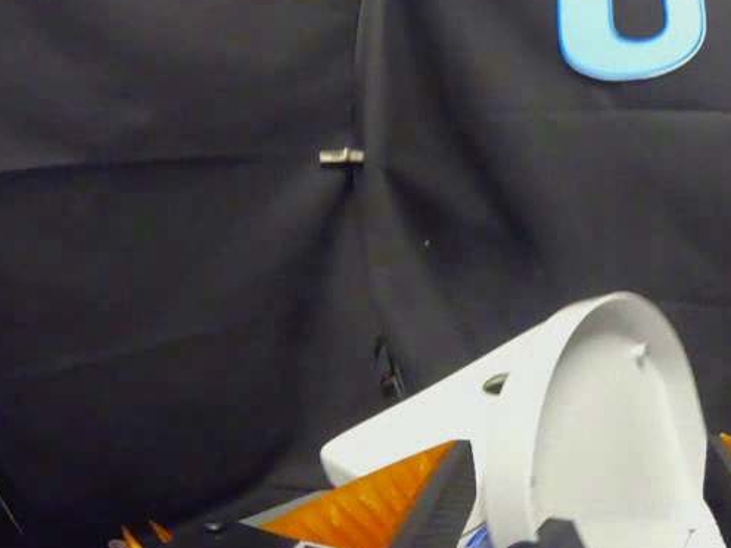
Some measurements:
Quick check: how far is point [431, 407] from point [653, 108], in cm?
Approximately 59.7 cm.
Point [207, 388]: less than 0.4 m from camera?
No
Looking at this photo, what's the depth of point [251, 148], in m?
Point [251, 148] sits about 0.861 m away.
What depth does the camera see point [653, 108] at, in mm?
I'd estimate 582 mm.
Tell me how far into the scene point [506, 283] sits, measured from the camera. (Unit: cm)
It's 85.9 cm away.
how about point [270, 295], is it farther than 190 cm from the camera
No
